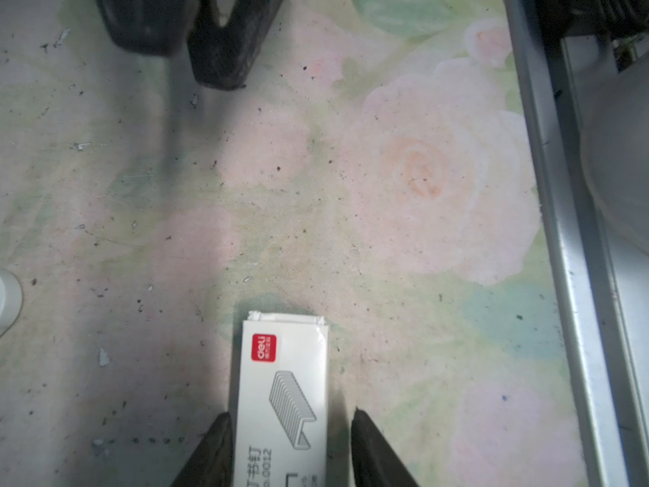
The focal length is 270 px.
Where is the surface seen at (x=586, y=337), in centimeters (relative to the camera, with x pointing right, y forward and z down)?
(10.2, 12.0, 3.5)

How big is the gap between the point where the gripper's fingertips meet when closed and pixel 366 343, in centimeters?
4.0

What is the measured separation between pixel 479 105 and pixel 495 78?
1.6 centimetres

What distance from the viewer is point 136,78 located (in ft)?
0.412

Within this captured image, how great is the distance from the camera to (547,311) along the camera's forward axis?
0.121 m

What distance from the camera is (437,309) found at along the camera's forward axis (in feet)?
0.379

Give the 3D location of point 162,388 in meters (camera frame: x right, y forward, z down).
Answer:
(-0.064, 0.097, 0.053)

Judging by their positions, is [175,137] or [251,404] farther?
[175,137]

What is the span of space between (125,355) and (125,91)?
11.3 cm

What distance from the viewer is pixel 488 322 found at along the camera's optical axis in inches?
4.60

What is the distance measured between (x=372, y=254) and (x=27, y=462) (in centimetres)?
15.5

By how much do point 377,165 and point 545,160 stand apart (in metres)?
0.074

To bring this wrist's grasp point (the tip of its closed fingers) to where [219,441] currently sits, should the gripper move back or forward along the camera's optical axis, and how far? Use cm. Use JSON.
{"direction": "back", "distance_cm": 1.8}

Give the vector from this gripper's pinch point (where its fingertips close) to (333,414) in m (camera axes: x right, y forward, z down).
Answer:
(0.016, 0.012, 0.003)

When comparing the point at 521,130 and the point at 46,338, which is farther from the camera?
the point at 521,130

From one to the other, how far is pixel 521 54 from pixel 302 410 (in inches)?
6.94

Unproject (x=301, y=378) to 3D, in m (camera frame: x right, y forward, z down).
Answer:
(-0.008, 0.089, 0.043)

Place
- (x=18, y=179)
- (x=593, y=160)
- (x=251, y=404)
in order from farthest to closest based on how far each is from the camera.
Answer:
(x=593, y=160)
(x=18, y=179)
(x=251, y=404)

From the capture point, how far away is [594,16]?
0.485 ft

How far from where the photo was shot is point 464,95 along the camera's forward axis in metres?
0.140

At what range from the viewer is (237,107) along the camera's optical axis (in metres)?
0.127

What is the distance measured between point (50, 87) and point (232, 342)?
143 millimetres

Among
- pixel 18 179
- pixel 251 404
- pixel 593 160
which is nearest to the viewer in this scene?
pixel 251 404

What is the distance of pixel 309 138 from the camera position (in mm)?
126

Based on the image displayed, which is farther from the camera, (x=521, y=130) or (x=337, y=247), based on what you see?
(x=521, y=130)

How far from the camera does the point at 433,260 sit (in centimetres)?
12.0

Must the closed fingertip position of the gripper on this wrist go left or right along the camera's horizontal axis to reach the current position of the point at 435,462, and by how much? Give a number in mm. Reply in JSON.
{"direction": "right", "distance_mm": 53}
